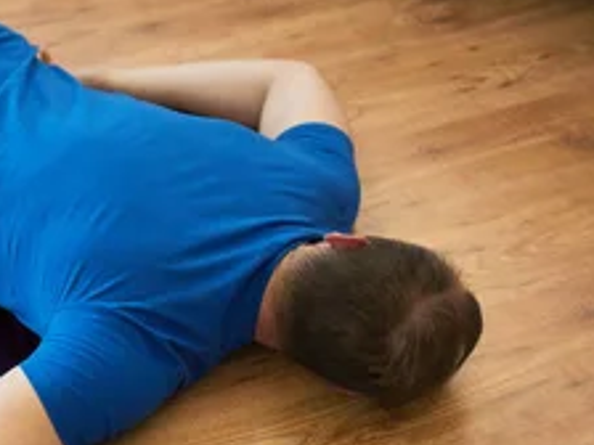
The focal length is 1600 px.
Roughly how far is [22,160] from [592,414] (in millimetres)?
735

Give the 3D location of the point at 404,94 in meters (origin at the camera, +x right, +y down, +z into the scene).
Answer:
(0.16, -0.20, 2.45)

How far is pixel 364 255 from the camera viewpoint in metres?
1.75

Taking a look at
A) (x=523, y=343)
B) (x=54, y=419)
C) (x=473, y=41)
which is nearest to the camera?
(x=54, y=419)

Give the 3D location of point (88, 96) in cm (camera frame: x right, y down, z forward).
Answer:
(-26, -16, 201)

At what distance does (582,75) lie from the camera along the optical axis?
2.52m

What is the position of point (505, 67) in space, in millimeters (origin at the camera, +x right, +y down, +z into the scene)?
(321, -242, 2530)

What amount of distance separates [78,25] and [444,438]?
102cm

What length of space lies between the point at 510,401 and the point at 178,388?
40cm

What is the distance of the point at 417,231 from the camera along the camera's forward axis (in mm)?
2194

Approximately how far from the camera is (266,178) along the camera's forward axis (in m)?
1.91

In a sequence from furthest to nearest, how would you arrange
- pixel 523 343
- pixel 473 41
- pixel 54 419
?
pixel 473 41 > pixel 523 343 > pixel 54 419

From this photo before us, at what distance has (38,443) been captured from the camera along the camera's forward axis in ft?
5.54

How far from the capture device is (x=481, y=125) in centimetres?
240

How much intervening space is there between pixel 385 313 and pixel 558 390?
0.35 meters

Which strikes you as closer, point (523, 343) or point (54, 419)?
point (54, 419)

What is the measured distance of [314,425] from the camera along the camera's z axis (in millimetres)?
1912

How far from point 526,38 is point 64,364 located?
1.16m

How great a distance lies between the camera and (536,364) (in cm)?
201

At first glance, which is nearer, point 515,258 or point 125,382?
point 125,382

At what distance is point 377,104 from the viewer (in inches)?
95.5

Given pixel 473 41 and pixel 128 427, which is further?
pixel 473 41

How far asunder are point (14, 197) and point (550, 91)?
37.6 inches
